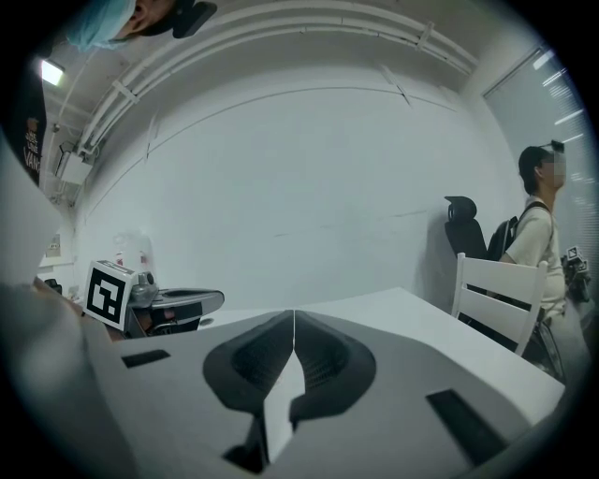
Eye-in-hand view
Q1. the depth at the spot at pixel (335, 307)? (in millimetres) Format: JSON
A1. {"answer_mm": 480}

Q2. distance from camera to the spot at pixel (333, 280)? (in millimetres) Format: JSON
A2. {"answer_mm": 774}

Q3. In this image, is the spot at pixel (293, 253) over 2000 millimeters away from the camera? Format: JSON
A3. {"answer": false}

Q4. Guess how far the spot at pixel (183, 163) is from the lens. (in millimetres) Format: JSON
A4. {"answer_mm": 825}

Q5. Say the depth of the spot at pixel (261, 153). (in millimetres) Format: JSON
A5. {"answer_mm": 788}

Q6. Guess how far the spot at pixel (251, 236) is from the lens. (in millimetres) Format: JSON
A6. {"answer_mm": 797}

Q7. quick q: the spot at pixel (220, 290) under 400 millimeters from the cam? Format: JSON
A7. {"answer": false}

